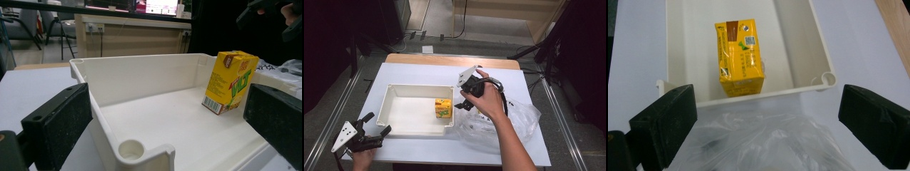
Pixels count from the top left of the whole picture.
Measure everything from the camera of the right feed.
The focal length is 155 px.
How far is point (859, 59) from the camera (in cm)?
27.8
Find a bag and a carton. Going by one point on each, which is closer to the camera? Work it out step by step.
Bag: pixel (765, 143), depth ≈ 21.4 cm
Carton: pixel (739, 54), depth ≈ 14.5 cm
Comparison: 14.5 < 21.4
Closer to the camera: carton
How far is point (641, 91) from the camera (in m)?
0.23
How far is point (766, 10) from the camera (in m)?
0.29
